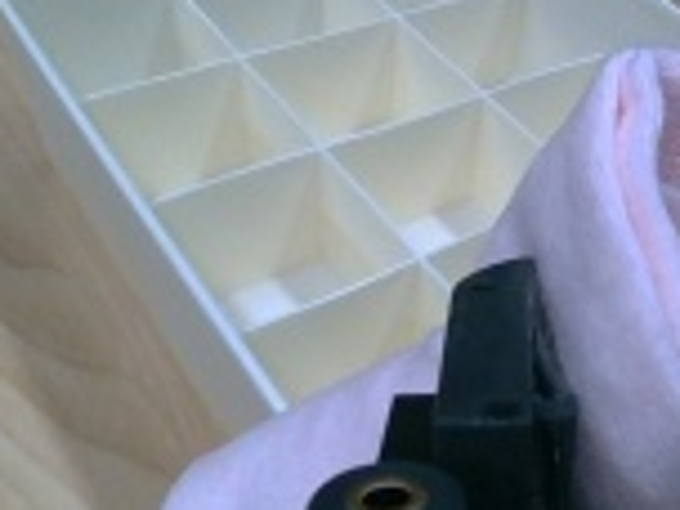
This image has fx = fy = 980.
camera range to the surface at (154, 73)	0.40 m
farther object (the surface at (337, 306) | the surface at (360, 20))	the surface at (360, 20)
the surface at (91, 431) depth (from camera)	0.30 m
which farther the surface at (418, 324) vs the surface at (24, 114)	the surface at (24, 114)
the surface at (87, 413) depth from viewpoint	0.30 m
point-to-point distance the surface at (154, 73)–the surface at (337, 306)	0.16 m
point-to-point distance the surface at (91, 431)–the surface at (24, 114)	0.16 m
